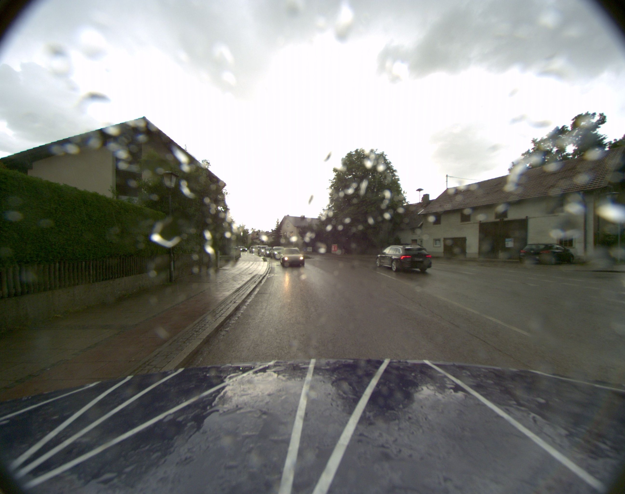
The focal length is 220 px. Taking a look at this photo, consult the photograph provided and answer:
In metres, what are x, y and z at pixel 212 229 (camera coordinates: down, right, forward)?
(-1.14, -5.78, 12.57)

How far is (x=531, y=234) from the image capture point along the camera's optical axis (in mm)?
18620

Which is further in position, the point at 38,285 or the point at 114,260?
the point at 114,260

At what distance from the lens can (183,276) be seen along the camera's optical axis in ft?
31.1

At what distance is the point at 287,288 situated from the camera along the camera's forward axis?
878cm

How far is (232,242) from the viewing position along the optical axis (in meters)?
29.1

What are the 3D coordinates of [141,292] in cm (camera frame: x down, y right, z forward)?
(133, -533, 679)

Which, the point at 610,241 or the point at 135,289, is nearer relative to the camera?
the point at 135,289

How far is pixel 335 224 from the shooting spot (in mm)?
30989

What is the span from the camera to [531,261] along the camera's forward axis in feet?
49.6

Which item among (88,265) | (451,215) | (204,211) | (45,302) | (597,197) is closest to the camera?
(45,302)

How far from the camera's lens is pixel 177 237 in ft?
29.4

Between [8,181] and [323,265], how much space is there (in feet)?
52.7

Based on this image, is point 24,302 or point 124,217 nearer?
point 24,302

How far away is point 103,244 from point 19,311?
2.02 meters

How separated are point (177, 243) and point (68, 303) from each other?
4615 mm

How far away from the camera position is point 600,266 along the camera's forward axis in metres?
13.2

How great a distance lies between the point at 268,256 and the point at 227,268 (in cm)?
1695

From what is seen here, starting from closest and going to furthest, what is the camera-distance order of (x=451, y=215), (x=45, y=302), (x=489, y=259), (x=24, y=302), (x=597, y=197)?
(x=24, y=302) → (x=45, y=302) → (x=597, y=197) → (x=489, y=259) → (x=451, y=215)

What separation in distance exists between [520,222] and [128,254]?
1057 inches

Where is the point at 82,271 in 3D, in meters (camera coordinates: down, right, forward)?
(0.49, -5.21, 4.94)

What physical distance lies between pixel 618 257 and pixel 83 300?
2520cm

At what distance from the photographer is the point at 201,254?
11442 millimetres
